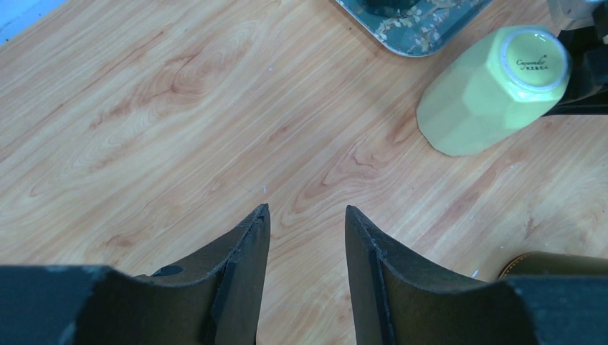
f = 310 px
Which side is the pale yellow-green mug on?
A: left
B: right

B

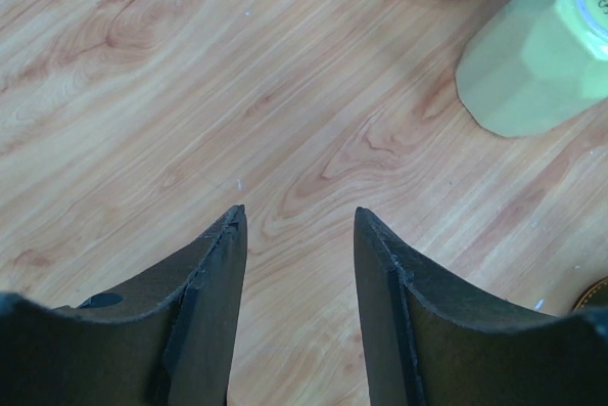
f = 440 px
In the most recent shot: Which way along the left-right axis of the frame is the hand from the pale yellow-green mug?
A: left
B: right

A

